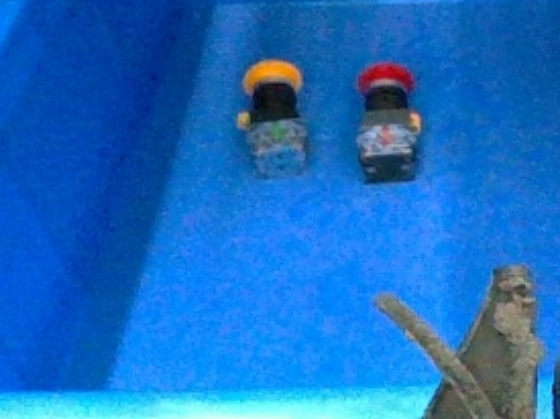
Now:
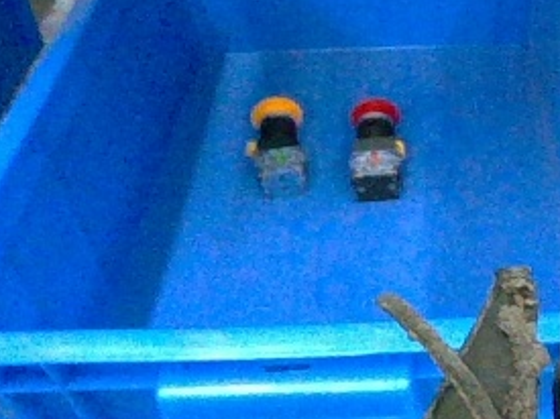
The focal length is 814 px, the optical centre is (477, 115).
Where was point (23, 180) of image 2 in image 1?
out of view
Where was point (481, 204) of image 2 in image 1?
[507, 187]
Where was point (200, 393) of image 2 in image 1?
out of view
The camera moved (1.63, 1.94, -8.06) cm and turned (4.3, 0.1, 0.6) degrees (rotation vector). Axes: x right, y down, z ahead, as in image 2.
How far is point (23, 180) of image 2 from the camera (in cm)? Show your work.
In image 1: out of view, so can't triangulate
Depth: about 41.2 cm
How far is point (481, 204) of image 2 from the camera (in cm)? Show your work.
In image 1: (507, 187)
Lens distortion: small
Corrected for the turn = (507, 187) rotated by (-4.3, -0.1, -0.6) degrees = (507, 249)
Parallax in y = 249 - 204 = 45 px
Pixels from centre = 249 - 115 = 134 px
Depth = (focal length * move down - pixels from centre * move ahead) / parallax = (814 * 1.94 - 134 * (-8.06)) / 45 = (1579.16 - (-1080.04)) / 45 = 2659.2 / 45 = 59.1 cm
